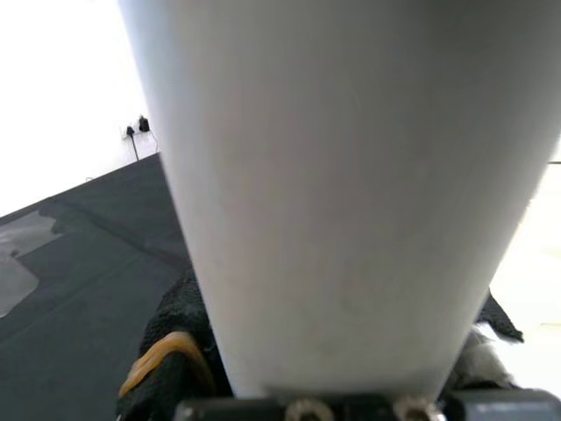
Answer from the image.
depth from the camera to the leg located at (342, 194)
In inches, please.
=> 1.8
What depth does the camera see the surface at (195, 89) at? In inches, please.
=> 1.7
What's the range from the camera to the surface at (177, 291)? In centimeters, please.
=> 7.1
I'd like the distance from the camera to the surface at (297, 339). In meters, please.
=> 0.061
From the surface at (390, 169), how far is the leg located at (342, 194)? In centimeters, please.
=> 0.7
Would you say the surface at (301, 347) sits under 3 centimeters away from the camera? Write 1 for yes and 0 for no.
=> 0
